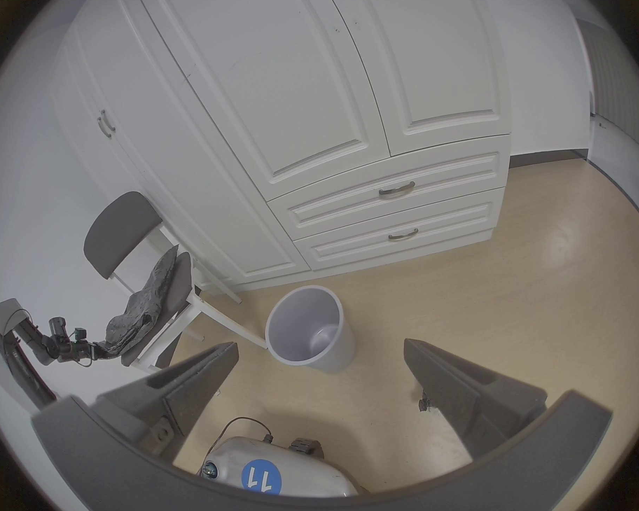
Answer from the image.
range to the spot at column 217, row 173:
19.2 inches
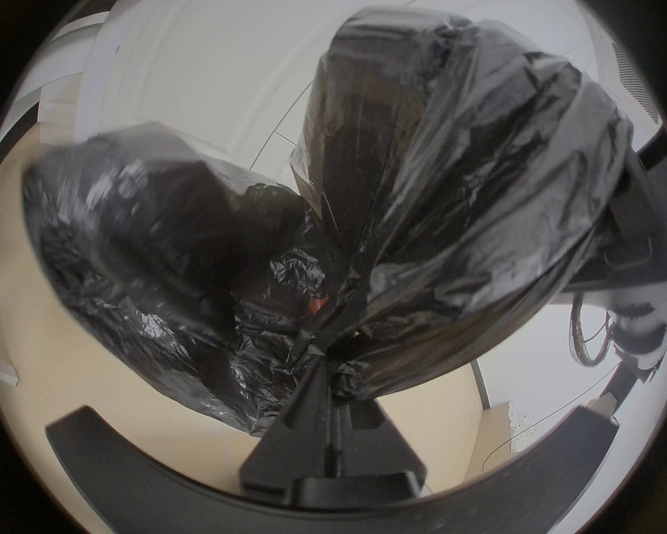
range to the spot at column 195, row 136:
11.8 inches
